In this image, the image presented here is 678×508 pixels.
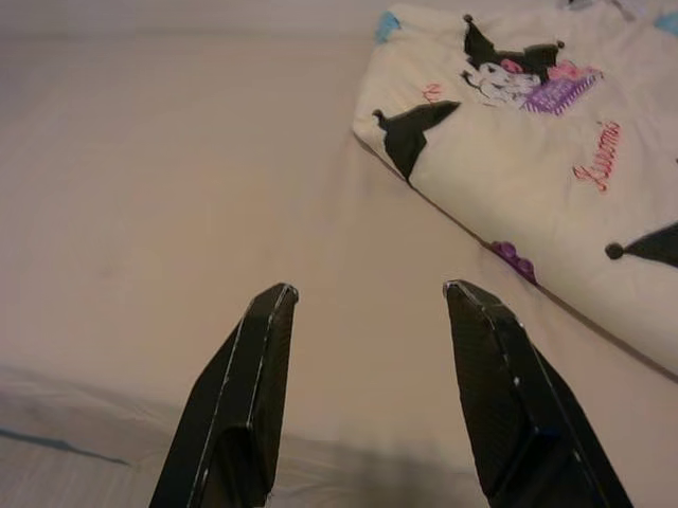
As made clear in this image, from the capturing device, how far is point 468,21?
2.799 ft

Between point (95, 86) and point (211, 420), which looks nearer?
point (211, 420)

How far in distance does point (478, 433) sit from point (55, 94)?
3.621 ft

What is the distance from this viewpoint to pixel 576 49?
824 millimetres

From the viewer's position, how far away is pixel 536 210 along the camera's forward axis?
0.52 metres

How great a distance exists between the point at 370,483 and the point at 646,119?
2.045 ft

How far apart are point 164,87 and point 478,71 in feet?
2.03

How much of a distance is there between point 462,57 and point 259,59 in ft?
1.39

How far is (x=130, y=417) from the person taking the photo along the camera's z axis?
1.556 feet

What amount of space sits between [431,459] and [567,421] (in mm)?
408

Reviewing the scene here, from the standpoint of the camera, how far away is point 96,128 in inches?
32.41

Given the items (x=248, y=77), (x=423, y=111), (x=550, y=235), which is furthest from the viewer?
(x=248, y=77)

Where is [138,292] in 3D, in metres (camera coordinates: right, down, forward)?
(-0.260, 0.047, 0.553)

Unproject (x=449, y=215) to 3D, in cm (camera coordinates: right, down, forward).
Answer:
(14.9, -5.7, 60.6)

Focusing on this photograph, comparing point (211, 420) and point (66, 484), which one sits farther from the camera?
point (66, 484)

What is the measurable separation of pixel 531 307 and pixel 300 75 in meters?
0.63

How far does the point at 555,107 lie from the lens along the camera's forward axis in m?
0.71

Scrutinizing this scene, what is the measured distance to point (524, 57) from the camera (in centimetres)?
82.2

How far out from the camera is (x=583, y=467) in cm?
6.4

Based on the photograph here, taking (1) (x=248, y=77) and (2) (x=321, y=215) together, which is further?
(1) (x=248, y=77)

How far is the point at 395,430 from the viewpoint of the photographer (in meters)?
0.45

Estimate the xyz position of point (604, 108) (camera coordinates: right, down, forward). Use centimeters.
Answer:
(42.0, -23.7, 69.4)

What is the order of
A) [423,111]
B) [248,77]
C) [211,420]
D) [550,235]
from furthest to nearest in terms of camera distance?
[248,77]
[423,111]
[550,235]
[211,420]
